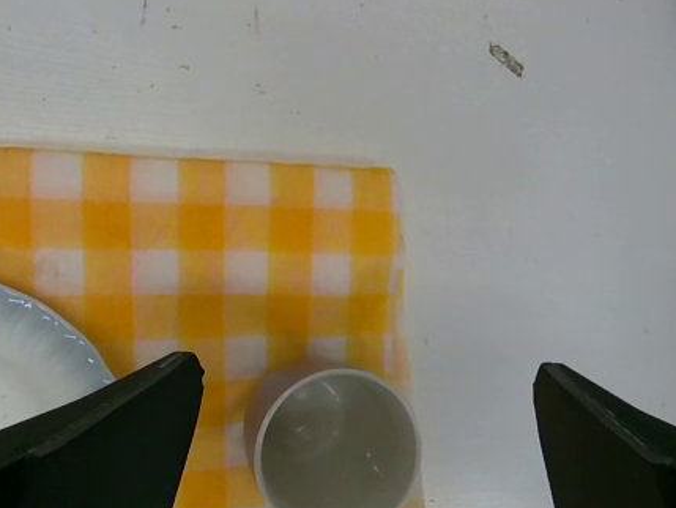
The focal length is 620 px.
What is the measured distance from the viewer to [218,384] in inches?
14.35

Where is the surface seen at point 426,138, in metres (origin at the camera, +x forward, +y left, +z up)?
(0.416, -0.059, 0.077)

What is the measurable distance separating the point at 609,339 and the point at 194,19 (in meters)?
0.356

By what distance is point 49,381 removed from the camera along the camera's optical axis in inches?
12.49

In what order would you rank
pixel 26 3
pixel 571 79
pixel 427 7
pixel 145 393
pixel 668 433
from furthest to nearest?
pixel 571 79 → pixel 427 7 → pixel 26 3 → pixel 145 393 → pixel 668 433

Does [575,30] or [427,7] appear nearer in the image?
[427,7]

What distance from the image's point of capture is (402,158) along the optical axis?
1.347 ft

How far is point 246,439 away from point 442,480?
0.504 ft

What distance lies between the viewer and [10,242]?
33.4 centimetres

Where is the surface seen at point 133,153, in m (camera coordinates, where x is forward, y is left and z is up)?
(0.366, 0.115, 0.056)

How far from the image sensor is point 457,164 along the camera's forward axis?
42.1 cm

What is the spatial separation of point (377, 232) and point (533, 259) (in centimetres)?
13.0

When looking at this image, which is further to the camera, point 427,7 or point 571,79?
point 571,79

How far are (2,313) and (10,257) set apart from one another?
0.037m

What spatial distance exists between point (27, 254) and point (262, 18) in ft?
0.633

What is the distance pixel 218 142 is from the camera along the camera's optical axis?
1.245ft

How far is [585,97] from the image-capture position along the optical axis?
45.3cm

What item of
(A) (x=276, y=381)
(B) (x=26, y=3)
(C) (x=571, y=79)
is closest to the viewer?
(A) (x=276, y=381)

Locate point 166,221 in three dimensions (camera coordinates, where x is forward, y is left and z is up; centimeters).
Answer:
(35.2, 9.4, 1.7)

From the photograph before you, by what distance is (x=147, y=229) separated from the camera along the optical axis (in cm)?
35.0

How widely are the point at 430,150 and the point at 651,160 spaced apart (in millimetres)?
187

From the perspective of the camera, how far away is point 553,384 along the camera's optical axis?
0.423 ft
